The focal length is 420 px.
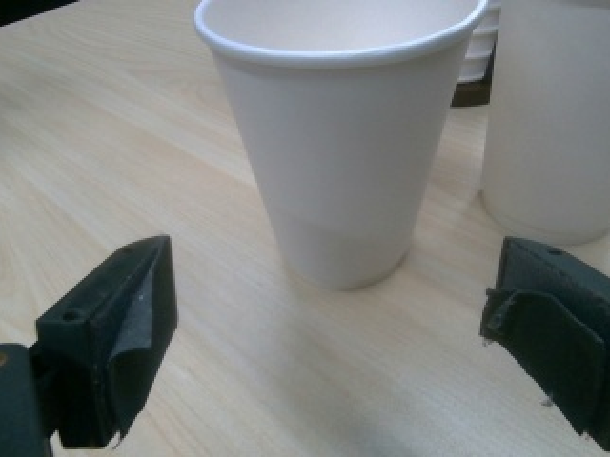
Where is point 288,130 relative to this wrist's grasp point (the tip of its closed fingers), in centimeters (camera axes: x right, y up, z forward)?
(-1.1, 3.5, 0.9)

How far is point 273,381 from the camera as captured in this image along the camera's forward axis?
15.9 cm

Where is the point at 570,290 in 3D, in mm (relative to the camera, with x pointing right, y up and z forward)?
(48, -11, 76)

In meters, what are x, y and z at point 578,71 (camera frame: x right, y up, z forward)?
(0.090, 0.052, 0.137)

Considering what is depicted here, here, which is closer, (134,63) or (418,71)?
(418,71)

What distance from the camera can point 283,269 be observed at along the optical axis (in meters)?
0.20

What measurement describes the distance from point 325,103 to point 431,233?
11.8 centimetres

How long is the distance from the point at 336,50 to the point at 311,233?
76 mm

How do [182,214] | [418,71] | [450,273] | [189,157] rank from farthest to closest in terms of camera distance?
[189,157], [182,214], [450,273], [418,71]

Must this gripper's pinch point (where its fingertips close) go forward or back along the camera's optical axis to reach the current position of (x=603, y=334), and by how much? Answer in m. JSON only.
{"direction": "back", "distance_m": 0.044}

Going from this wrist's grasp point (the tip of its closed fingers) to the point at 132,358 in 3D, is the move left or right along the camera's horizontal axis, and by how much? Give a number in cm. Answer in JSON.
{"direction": "left", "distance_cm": 3.4}

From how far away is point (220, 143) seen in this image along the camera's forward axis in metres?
0.28

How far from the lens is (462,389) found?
0.15m

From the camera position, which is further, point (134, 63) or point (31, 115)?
point (134, 63)

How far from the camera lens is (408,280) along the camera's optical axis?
187 millimetres

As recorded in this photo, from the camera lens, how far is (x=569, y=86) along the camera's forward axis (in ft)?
0.47

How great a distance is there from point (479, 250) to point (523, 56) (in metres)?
0.09

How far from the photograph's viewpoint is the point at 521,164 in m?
0.17

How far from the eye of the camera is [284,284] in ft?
0.63

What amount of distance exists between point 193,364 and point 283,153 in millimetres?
95

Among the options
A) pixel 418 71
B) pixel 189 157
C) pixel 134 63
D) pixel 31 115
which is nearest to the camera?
pixel 418 71

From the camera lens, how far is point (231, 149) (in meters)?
0.27

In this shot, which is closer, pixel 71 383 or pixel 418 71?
pixel 71 383

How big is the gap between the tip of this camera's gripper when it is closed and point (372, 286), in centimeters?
8.0

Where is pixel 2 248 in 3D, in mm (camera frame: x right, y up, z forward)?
(-167, -11, 223)
